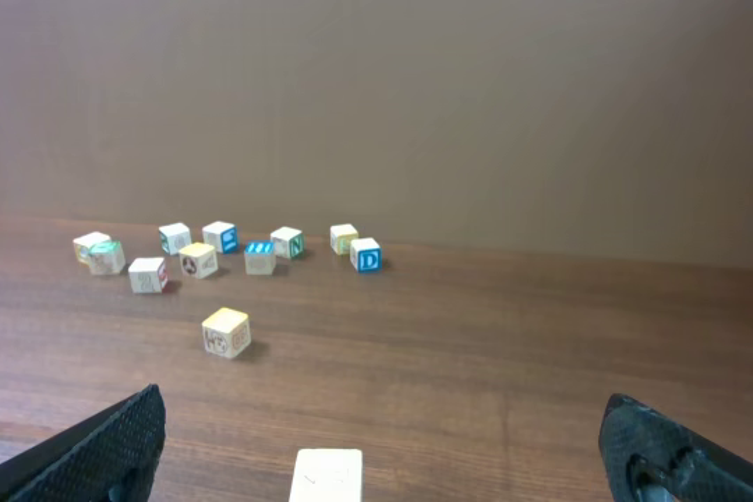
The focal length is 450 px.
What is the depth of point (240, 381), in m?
0.374
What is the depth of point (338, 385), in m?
0.375
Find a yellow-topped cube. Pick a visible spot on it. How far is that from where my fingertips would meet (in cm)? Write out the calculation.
Where the fingertips would meet: pixel (382, 416), depth ≈ 9.5 cm
Yellow-topped cube: pixel (197, 253), depth ≈ 52.3 cm
Ahead = object depth - fingertip depth = 52.3 - 9.5 = 42.8 cm
Right of the fingertips ≈ -21.5 cm
Down from the fingertips ≈ -3.1 cm
Total distance = √(ahead² + right² + down²) = √(42.8² + (-21.5)² + (-3.1)²) = 48.0 cm
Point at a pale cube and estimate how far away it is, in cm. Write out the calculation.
Pixel: (225, 326)
Edge pixels: (226, 308), (226, 357)
Apparent size = 357 - 308 = 49 px
Actual size ≈ 4.3 cm
Depth = focal length × actual size / apparent size = 450 × 4.3 / 49 = 39.5 cm
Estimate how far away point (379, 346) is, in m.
0.424
